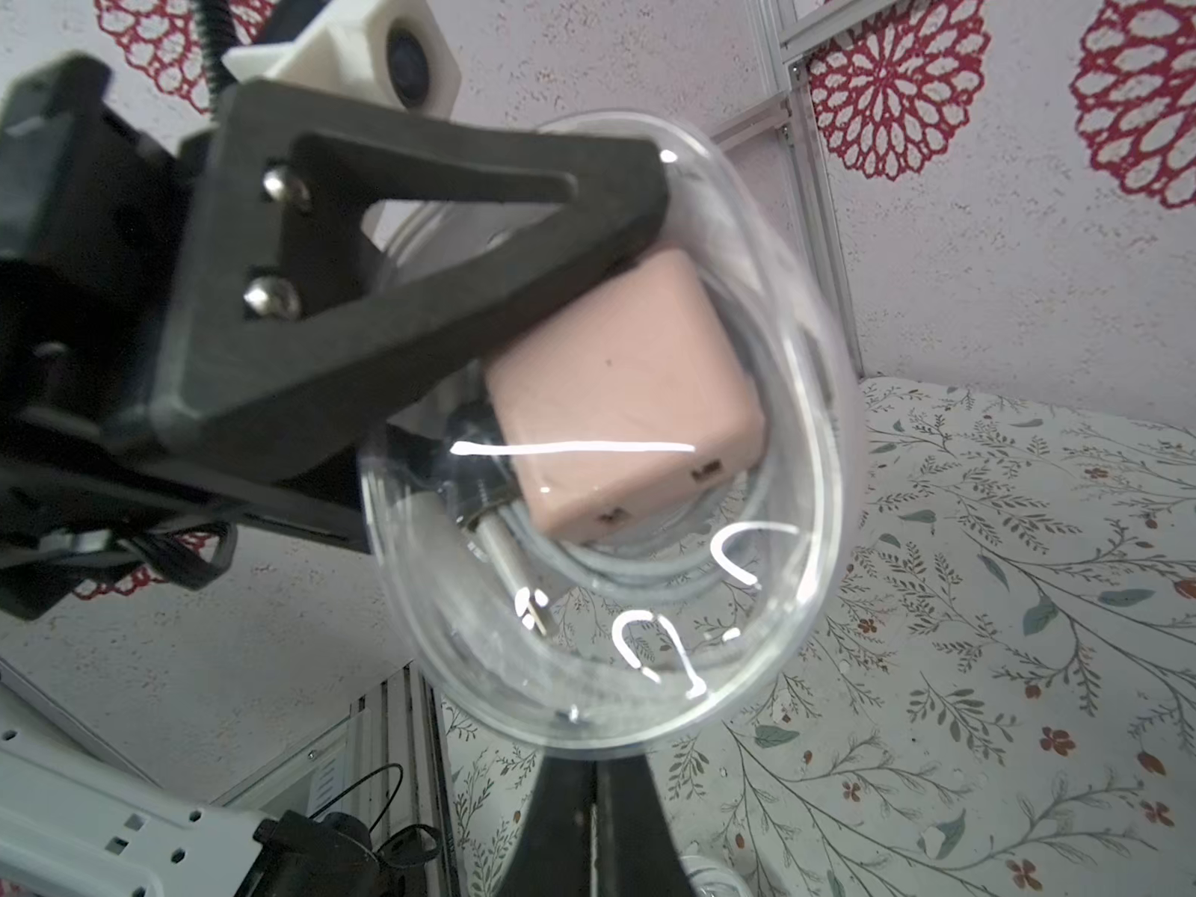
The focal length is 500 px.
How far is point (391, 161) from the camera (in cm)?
8.8
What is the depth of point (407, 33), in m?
0.129
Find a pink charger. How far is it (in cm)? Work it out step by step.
Position in the image: (623, 390)
Edge pixels: (511, 455), (732, 346)
Span in pixels = √((732 - 511)² + (455 - 346)²) = 246 px
True span ≈ 3.8 cm
Distance = focal length · true span / span in pixels = 500 · 3.8 / 246 = 7.7 cm
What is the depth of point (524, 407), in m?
0.080
